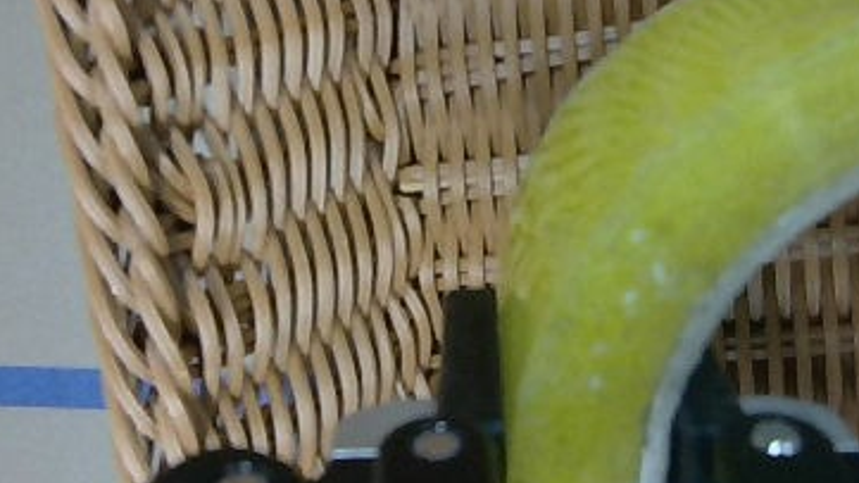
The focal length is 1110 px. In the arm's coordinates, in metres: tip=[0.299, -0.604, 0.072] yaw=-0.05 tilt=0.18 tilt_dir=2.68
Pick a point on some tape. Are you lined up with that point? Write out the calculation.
Tape: at (803, 79)
Where the gripper would land: (573, 356)
Error right in the image ≈ 0.030 m
Error up in the image ≈ 0.044 m
Image right, in the arm's axes = (cos(yaw), sin(yaw)) = (cos(-0.05), sin(-0.05)) = (0.999, -0.050)
Image up, in the arm's axes = (-sin(yaw), cos(yaw)) = (0.050, 0.999)
Move = error right × image right + error up × image up = 0.030 × (0.999, -0.050) + 0.044 × (0.050, 0.999) = (0.032, 0.042) m
New position = tip + move = (0.299, -0.604) + (0.032, 0.042) = (0.331, -0.562) m
Distance to move = √(0.032² + 0.042²) = 0.053 m
Lined up (within 0.02 m)? 0.053 ≥ 0.02, so no
